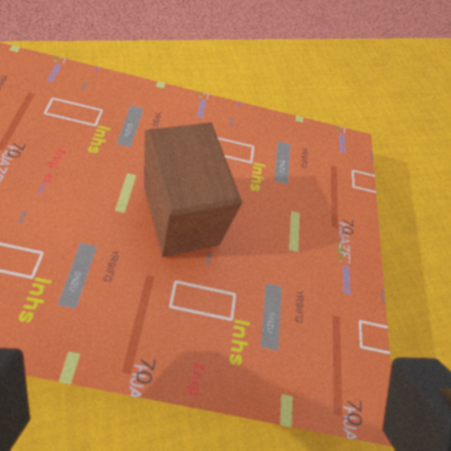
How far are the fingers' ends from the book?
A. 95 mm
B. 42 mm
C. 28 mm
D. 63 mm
D. 63 mm
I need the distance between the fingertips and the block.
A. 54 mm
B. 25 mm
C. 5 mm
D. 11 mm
A. 54 mm
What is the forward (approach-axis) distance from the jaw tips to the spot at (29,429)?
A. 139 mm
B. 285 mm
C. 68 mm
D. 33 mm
D. 33 mm
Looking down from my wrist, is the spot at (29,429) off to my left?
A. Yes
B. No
A. Yes
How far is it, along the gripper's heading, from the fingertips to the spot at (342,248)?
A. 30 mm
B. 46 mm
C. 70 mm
C. 70 mm
